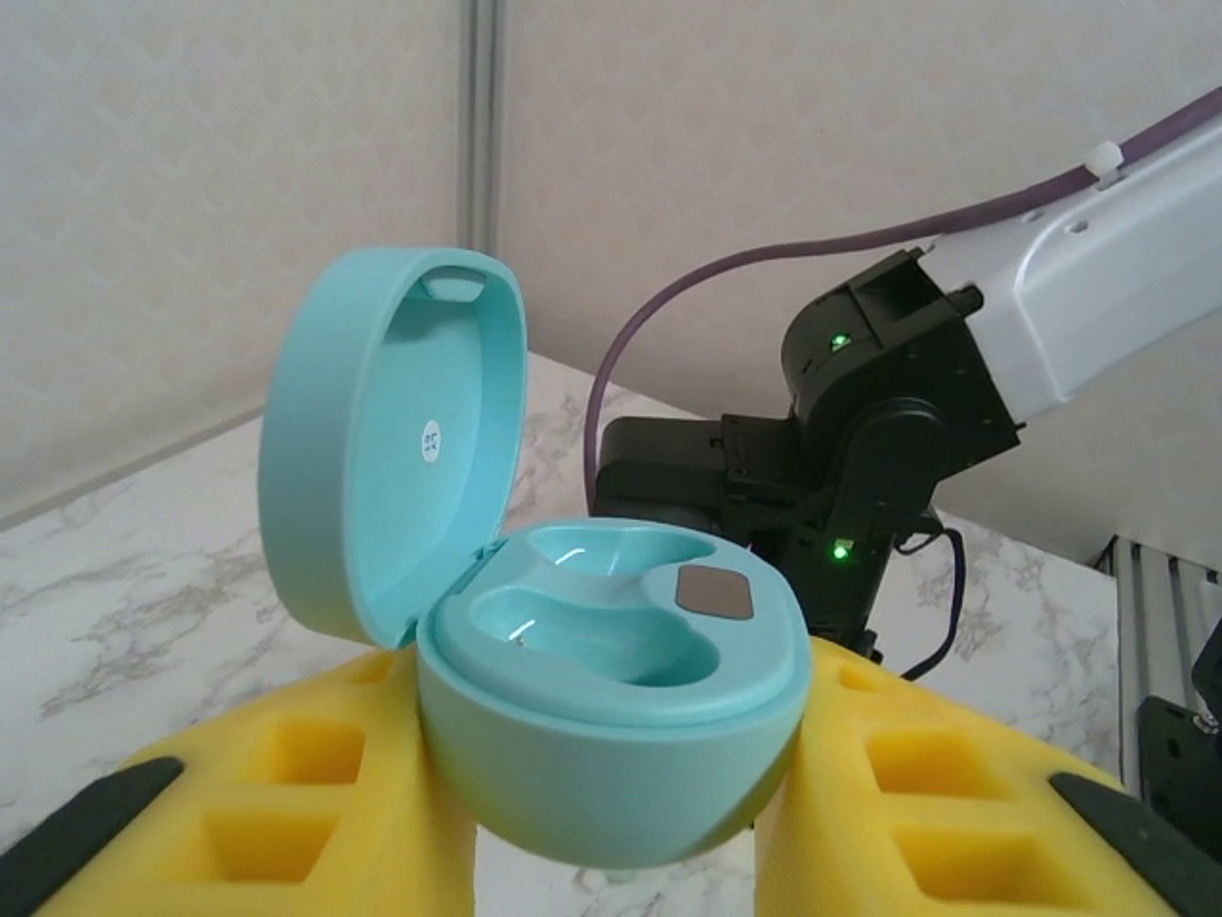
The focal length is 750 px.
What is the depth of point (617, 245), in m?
0.809
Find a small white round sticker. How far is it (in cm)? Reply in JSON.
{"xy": [430, 440], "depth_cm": 9.6}
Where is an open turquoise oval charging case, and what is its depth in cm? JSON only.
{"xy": [611, 717], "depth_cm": 5.9}
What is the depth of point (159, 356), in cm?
60.4
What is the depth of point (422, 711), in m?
0.070
